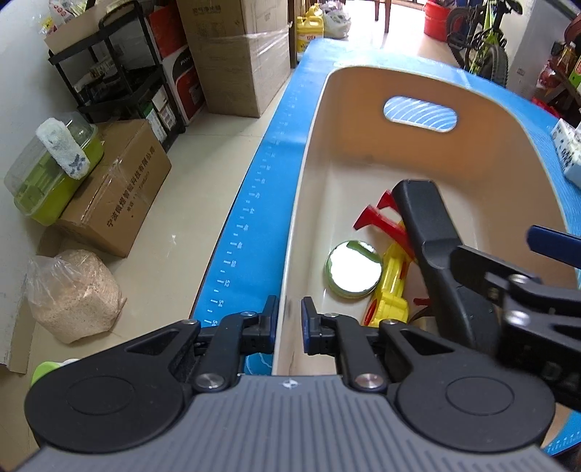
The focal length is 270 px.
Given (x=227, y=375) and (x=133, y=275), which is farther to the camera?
(x=133, y=275)

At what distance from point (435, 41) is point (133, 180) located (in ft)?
7.178

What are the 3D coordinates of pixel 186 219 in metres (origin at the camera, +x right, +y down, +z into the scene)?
(-0.329, -0.058, 0.812)

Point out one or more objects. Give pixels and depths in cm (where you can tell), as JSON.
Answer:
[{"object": "black remote control", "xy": [431, 239], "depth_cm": 18.0}, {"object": "beige plastic bin", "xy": [312, 153]}, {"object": "mirror lid", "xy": [354, 268]}]

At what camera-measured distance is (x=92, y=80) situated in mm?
643

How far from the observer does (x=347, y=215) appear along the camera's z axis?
0.265 m

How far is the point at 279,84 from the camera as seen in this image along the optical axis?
1063mm

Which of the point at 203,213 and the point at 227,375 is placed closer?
the point at 227,375

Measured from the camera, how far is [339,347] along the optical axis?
0.079 m

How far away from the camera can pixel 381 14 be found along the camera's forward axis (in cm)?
156.4

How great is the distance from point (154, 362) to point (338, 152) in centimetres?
26.8

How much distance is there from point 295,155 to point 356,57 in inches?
11.68

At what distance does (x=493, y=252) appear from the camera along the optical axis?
0.221m

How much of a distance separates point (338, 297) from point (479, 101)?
23.7 centimetres

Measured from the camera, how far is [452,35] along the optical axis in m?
0.708

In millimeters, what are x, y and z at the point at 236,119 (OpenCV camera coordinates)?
(-224, -484, 1018)

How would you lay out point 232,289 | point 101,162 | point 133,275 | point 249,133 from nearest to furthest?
point 232,289
point 101,162
point 133,275
point 249,133

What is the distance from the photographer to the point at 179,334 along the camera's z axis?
0.078 metres
